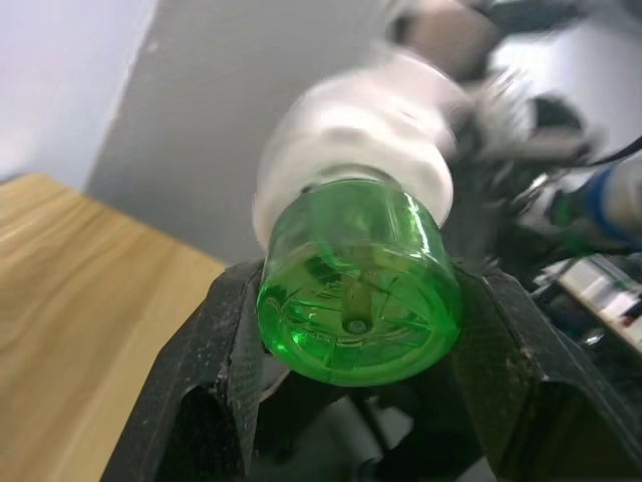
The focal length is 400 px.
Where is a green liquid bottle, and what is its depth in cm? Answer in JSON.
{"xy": [359, 305], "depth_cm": 8.2}
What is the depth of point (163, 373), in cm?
6.2
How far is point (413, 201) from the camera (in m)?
0.096
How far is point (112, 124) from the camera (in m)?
0.672
